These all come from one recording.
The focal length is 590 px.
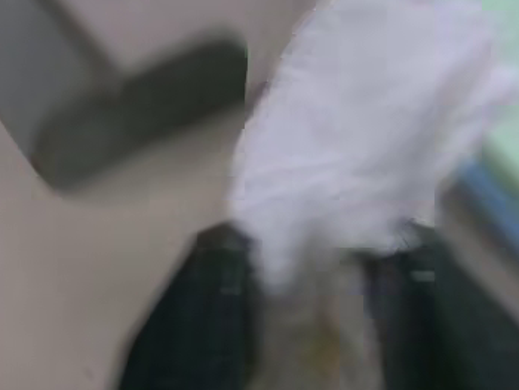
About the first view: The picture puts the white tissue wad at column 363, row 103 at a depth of 4 inches.
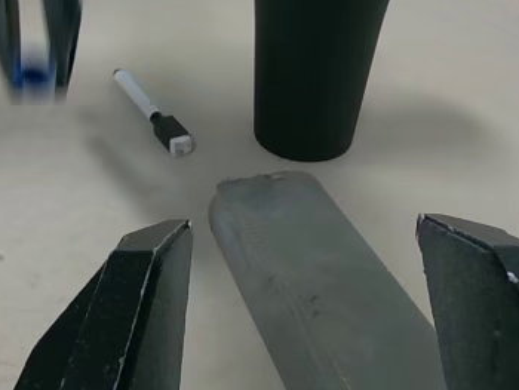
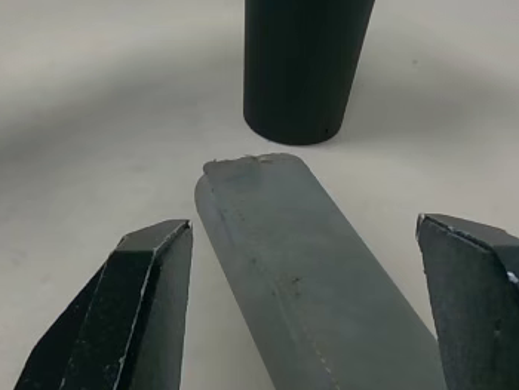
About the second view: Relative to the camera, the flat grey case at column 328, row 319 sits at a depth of 8 inches.
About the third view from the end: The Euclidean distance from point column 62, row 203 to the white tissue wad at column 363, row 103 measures 3 inches.
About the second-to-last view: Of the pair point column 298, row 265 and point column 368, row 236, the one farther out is point column 368, row 236.
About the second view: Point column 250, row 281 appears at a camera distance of 9 inches.
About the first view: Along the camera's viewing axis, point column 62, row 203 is 5 inches out.
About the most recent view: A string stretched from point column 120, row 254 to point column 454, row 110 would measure 13 inches.
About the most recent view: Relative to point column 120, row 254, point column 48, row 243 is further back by 7 inches.
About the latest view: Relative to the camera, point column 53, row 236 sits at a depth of 10 inches.
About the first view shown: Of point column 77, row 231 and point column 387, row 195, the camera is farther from point column 77, row 231.
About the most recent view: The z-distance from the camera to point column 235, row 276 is 9 inches.
